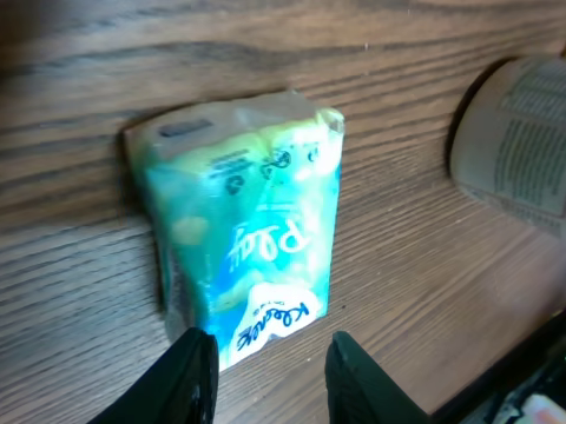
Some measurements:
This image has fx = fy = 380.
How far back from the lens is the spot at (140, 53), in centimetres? Around 8.8 cm.
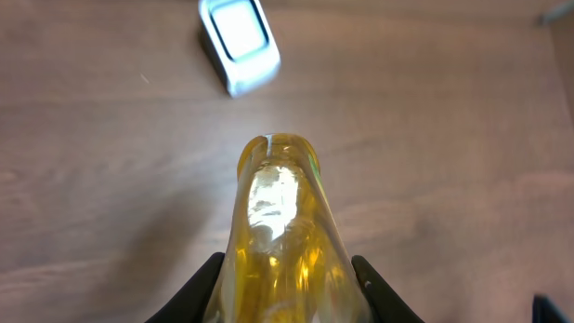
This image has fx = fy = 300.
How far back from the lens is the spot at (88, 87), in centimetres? Around 42.0 cm.
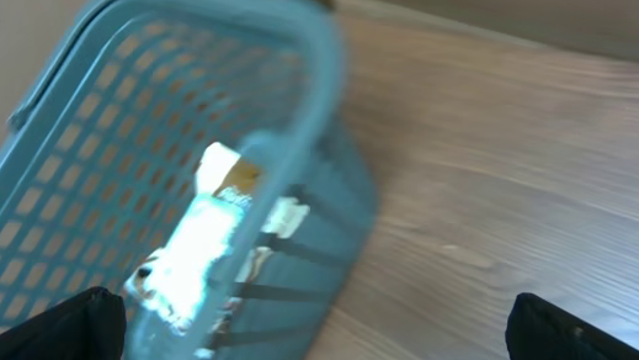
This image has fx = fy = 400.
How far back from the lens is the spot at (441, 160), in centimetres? Around 47.2 cm.
